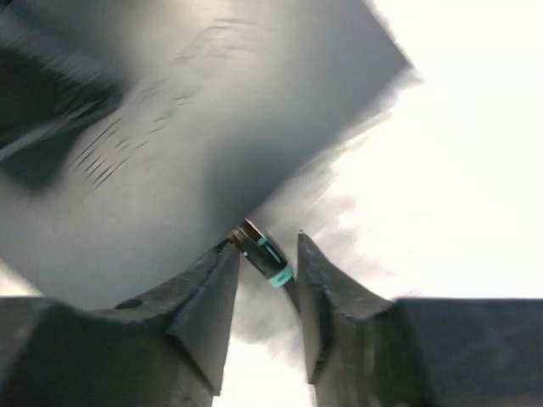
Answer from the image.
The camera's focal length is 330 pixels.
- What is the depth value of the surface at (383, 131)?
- 147mm
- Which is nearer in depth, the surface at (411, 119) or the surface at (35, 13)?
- the surface at (35, 13)
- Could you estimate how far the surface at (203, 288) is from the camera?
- 87mm
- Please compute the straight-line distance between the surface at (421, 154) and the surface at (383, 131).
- 22mm
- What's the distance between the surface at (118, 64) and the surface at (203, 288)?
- 93mm
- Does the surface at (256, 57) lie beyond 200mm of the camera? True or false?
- false
